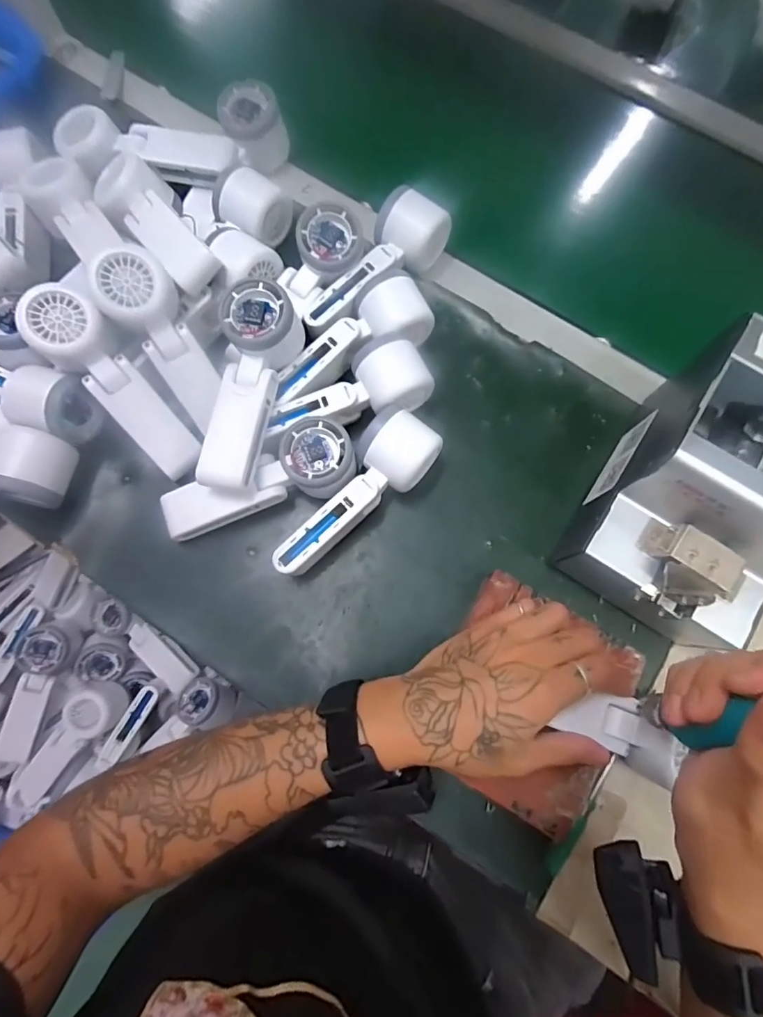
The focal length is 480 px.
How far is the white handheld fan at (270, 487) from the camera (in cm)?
40.2
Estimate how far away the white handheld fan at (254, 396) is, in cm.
38.0
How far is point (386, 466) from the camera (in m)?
0.378
